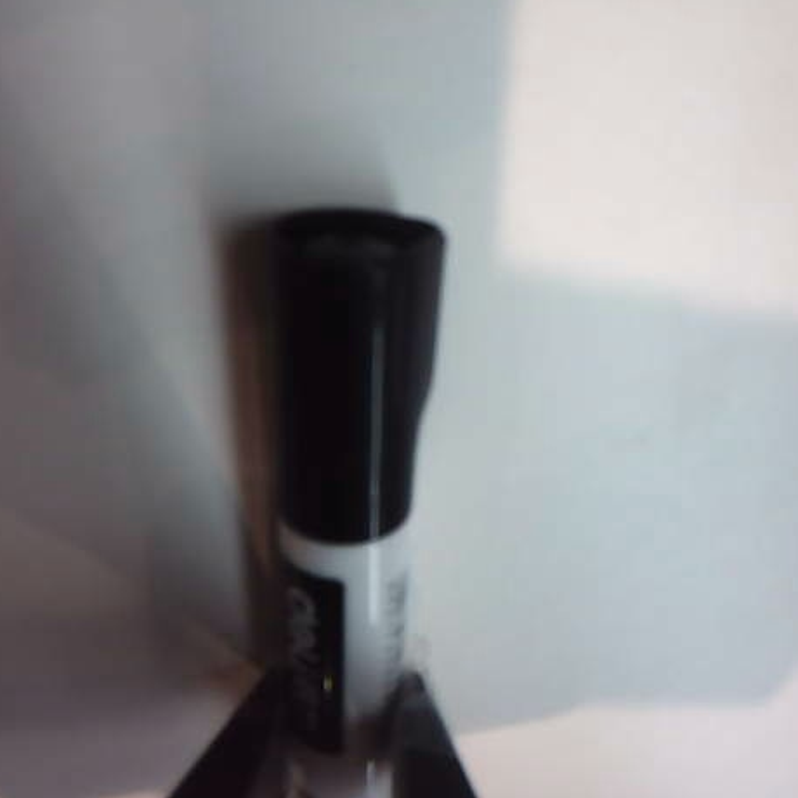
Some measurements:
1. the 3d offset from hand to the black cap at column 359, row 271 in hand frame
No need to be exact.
It's 0 cm right, 5 cm up and 0 cm back.
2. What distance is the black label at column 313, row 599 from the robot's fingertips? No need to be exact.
About 2 cm from the black label at column 313, row 599.
